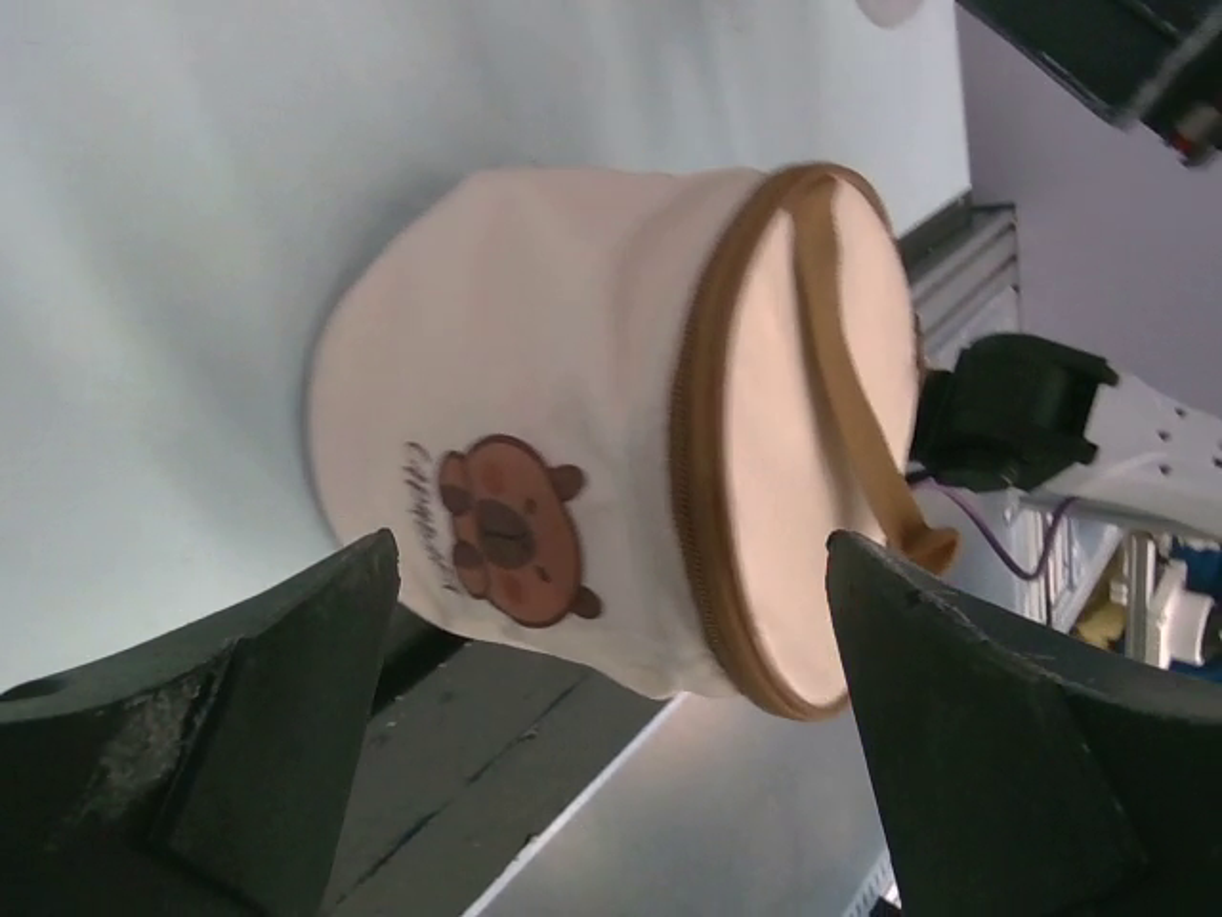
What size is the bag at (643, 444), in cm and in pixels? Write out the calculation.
Real span ≈ 21.5 cm
Edges: (312, 450), (907, 440)
Span in the image = √((907 − 312)² + (450 − 440)²) = 595 px
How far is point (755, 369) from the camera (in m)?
0.185
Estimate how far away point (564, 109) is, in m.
0.331
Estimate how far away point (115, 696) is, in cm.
7.0
